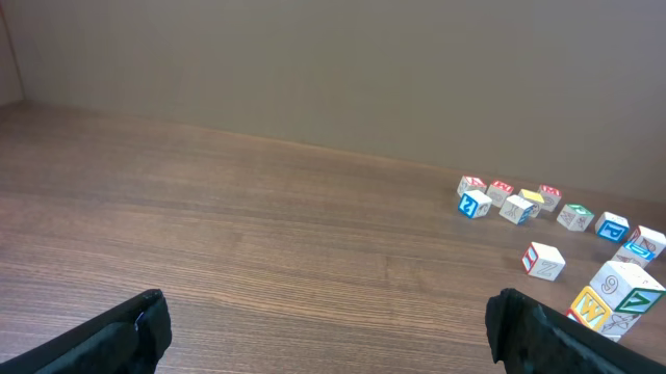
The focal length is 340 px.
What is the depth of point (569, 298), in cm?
37.1
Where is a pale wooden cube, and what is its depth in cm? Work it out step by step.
Pixel: (544, 263)
Edges: (539, 277), (547, 245)
Size in pixels = √((547 − 539)² + (277 − 245)²) = 33 px
Physical size ≈ 3.9 cm
Distance from the camera = focal length × physical size ÷ size in pixels = 340 × 3.9 ÷ 33 = 40.2 cm
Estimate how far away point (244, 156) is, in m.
0.55
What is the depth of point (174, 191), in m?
0.43
